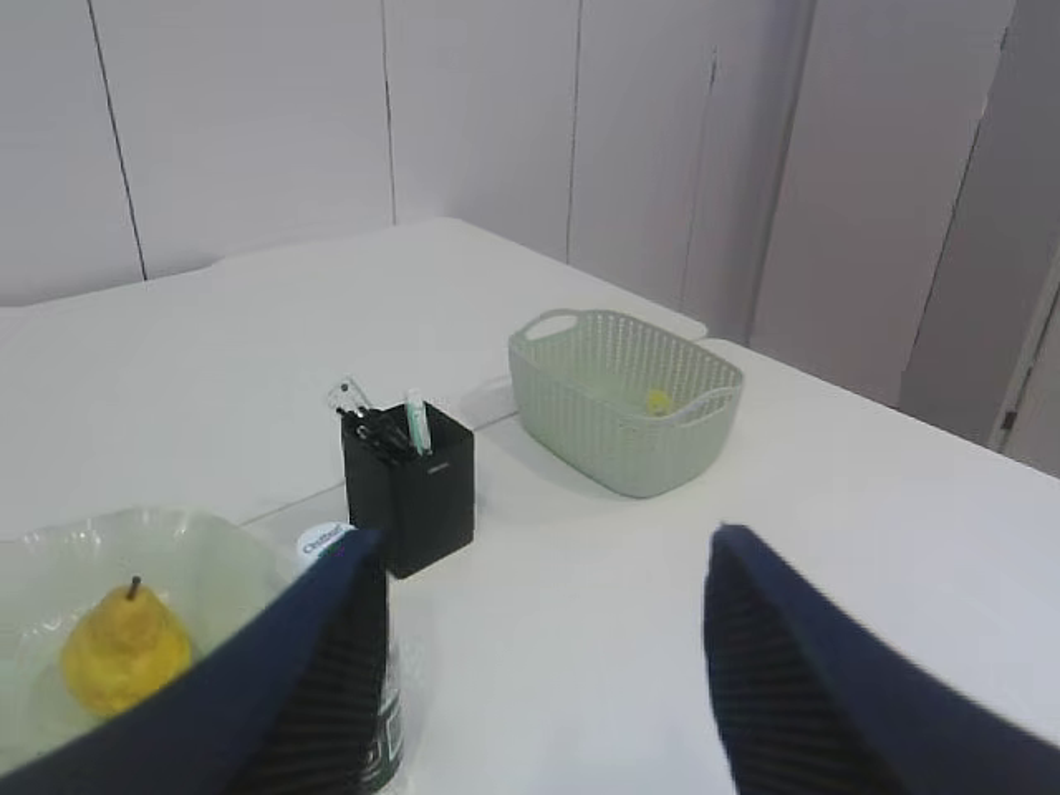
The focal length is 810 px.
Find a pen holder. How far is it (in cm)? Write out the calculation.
Location: (418, 501)
Edge pixels: (348, 496), (472, 486)
Size in the image = √((472 - 348)² + (496 - 486)²) = 124 px
Physical size ≈ 9.6 cm
Distance from the camera = focal length × physical size / size in the image = 810 × 9.6 / 124 = 62.7 cm
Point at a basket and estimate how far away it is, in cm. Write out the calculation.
Location: (593, 409)
Edge pixels: (509, 353), (721, 447)
Size in the image = √((721 - 509)² + (447 - 353)²) = 232 px
Physical size ≈ 21.2 cm
Distance from the camera = focal length × physical size / size in the image = 810 × 21.2 / 232 = 74.0 cm
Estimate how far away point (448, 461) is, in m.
0.601
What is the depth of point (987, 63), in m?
1.718
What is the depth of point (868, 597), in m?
0.618
